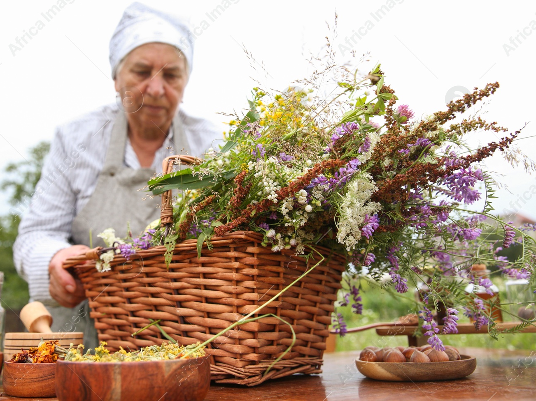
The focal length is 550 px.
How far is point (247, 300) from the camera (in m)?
0.711
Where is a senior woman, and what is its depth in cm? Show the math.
Pixel: (110, 163)
Opposite edges: (52, 328), (179, 21)
Span in the image = √((179 − 52)² + (328 − 21)²) = 332 px
Physical span ≈ 76.5 cm
Distance from the camera = focal length × physical span / span in the image = 550 × 76.5 / 332 = 126.7 cm
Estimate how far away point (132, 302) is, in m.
0.826
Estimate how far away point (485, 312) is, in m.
0.796
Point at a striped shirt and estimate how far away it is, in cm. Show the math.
Pixel: (80, 184)
Opposite edges: (13, 253), (181, 109)
Span in the image = √((181 − 13)² + (253 − 109)²) = 221 px
Physical span ≈ 51.7 cm
Distance from the camera = focal length × physical span / span in the image = 550 × 51.7 / 221 = 128.7 cm
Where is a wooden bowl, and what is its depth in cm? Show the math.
Pixel: (418, 369)
Opposite edges: (359, 371), (474, 368)
Span in the image = √((474 − 359)² + (371 − 368)²) = 115 px
Physical span ≈ 15.7 cm
Distance from the camera = focal length × physical span / span in the image = 550 × 15.7 / 115 = 75.1 cm
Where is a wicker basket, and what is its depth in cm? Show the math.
Pixel: (218, 302)
Opposite edges: (64, 265), (329, 314)
Span in the image = √((329 − 64)² + (314 − 265)²) = 269 px
Physical span ≈ 37.1 cm
Distance from the camera = focal length × physical span / span in the image = 550 × 37.1 / 269 = 75.9 cm
